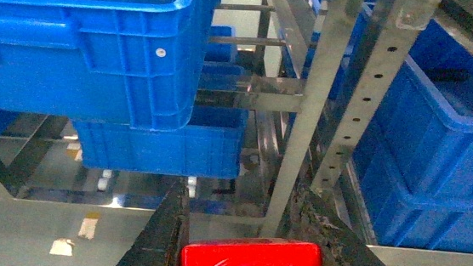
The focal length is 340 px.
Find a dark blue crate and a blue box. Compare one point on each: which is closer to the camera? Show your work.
Dark blue crate: at (204, 148), depth ≈ 82.8 cm
Blue box: at (87, 22), depth ≈ 33.1 cm
Depths: 33.1 < 82.8
Answer: blue box
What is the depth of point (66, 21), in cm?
32.5
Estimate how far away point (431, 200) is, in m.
0.57
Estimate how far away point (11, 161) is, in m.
0.91
